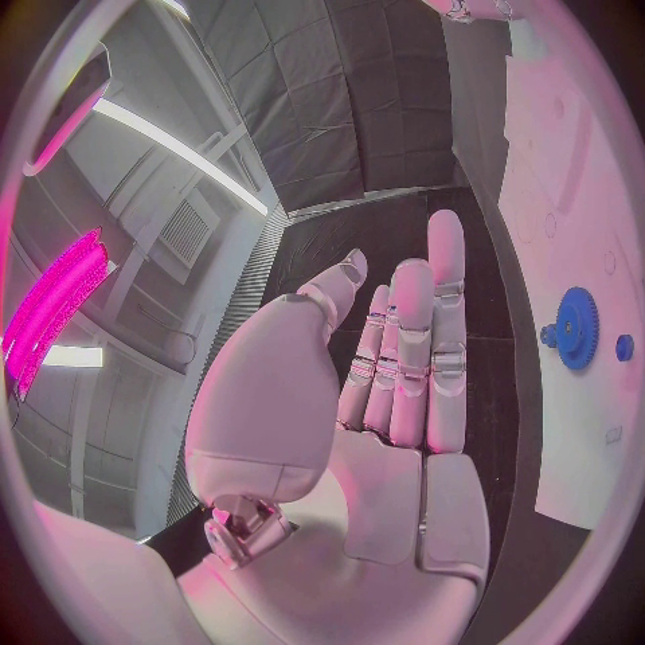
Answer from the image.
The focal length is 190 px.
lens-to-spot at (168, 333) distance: 147.2 cm
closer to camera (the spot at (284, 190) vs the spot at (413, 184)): the spot at (413, 184)
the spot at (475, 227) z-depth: 76.6 cm
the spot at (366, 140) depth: 82.9 cm
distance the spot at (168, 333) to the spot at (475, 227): 258.5 cm
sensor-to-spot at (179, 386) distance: 130.9 cm
